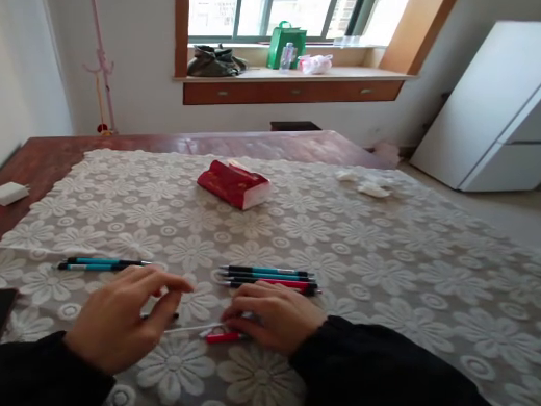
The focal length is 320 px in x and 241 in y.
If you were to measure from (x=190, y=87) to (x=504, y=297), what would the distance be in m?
1.788

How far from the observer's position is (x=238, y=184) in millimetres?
625

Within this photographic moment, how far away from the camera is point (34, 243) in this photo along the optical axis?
1.510 ft

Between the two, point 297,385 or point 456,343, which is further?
point 456,343

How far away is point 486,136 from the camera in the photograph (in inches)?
80.93

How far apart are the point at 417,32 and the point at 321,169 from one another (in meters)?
1.814

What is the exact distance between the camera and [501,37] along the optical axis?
5.908 feet

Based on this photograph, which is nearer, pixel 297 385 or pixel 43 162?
pixel 297 385

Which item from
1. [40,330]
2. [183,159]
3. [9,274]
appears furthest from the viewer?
[183,159]

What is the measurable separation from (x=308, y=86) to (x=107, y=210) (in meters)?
1.749

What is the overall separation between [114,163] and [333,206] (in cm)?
52.2

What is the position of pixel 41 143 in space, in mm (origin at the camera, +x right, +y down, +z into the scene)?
(-671, -231, 806)

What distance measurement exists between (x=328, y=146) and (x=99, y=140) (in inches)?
26.87

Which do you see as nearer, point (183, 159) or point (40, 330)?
point (40, 330)

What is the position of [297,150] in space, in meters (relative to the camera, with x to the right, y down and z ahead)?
(0.070, -0.202, 0.964)

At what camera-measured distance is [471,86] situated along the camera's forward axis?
1.980m

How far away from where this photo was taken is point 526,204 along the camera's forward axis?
2209mm

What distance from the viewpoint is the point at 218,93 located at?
72.41 inches

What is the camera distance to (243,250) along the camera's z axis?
21.57 inches

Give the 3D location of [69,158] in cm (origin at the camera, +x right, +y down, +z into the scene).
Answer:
(-52.1, -15.0, 73.5)

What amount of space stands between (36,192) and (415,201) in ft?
2.616

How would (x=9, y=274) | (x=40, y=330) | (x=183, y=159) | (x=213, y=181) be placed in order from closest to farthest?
(x=40, y=330), (x=9, y=274), (x=213, y=181), (x=183, y=159)

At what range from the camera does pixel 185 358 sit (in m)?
0.377
